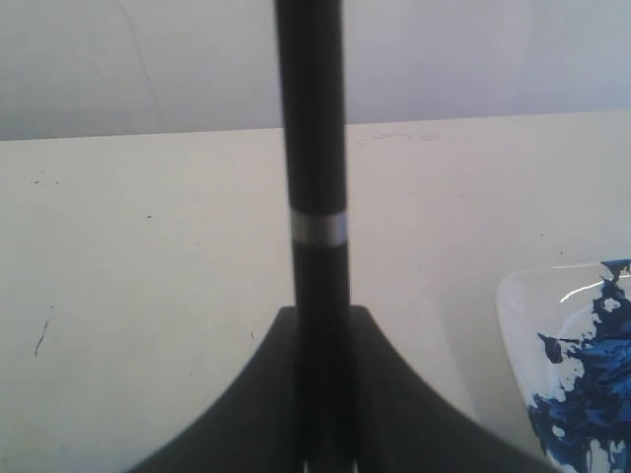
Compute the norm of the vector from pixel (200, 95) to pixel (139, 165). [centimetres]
14.7

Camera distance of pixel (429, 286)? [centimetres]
37.9

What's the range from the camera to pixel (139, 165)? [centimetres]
50.5

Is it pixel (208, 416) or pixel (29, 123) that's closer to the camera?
pixel (208, 416)

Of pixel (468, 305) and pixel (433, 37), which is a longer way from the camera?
pixel (433, 37)

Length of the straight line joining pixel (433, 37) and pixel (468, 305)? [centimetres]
35.0

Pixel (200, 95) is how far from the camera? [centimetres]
60.7

